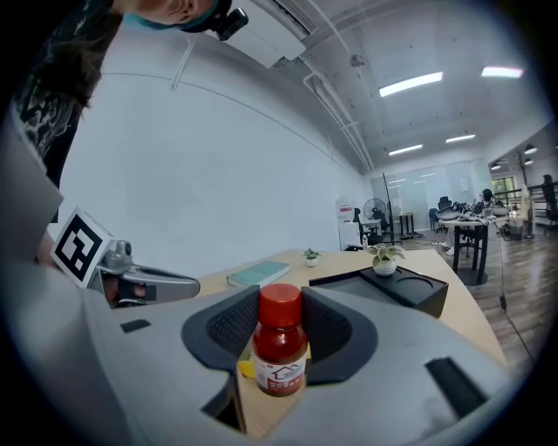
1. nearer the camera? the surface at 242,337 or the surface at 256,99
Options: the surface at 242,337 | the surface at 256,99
the surface at 242,337
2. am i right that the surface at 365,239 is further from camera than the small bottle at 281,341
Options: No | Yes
Yes
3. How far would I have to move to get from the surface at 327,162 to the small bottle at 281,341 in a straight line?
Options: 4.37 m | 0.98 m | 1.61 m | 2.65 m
2.65 m
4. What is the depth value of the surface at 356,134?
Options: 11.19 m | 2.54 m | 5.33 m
2.54 m
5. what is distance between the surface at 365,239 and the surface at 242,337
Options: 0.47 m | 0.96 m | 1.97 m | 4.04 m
1.97 m
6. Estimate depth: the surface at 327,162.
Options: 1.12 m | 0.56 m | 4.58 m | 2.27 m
2.27 m
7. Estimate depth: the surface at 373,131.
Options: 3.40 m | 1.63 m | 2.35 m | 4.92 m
3.40 m
